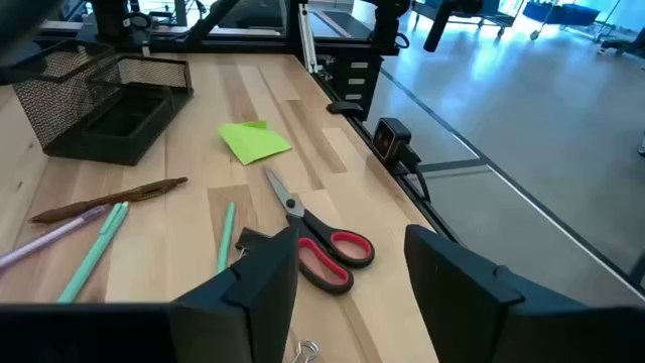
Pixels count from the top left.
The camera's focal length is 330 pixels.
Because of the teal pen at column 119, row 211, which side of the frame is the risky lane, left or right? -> left
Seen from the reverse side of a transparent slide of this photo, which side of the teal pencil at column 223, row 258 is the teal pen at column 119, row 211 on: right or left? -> right
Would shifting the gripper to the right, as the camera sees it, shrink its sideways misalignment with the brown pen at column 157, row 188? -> no
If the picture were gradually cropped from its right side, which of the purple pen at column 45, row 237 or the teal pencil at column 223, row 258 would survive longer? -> the purple pen
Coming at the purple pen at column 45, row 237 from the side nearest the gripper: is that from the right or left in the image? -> right
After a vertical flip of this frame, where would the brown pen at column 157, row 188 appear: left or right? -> left
